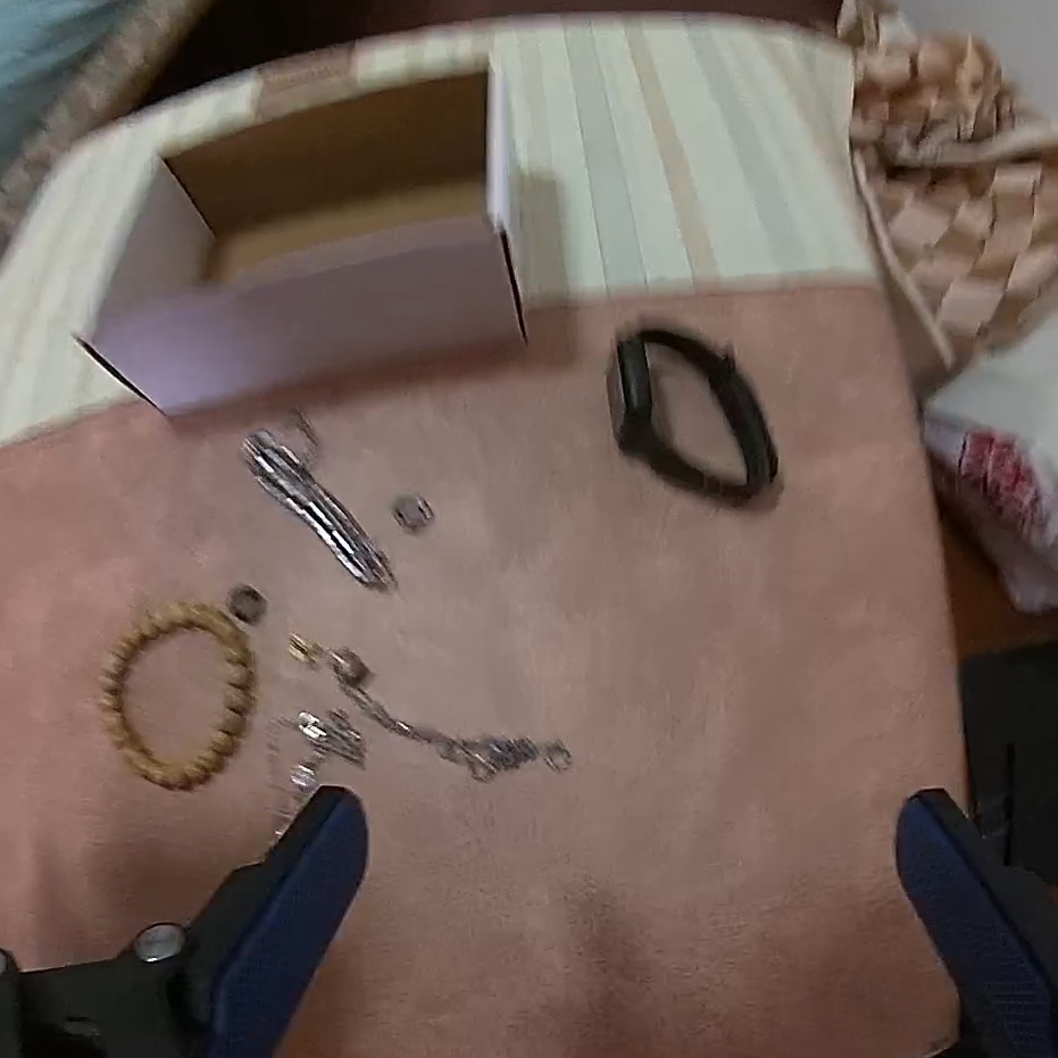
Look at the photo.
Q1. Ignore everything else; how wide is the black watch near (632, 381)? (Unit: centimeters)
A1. 7.0 centimeters

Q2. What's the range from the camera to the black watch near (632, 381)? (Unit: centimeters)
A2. 24.6 centimeters

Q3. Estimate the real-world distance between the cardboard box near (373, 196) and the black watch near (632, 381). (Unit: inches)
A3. 7.4 inches

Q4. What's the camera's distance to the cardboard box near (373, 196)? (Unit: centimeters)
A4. 29.4 centimeters

